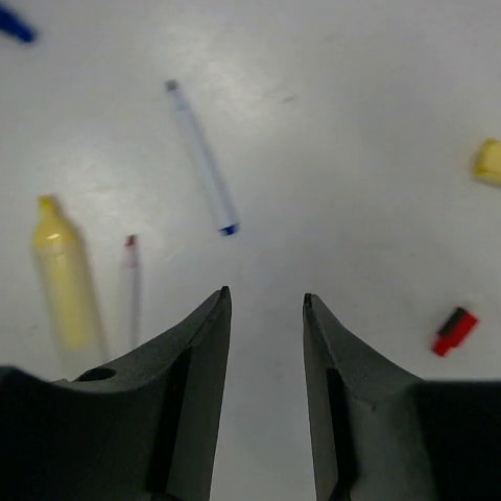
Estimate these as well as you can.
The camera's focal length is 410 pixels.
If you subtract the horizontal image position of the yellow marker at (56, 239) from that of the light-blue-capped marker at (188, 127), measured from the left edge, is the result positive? yes
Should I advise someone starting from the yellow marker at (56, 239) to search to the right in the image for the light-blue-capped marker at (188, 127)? yes
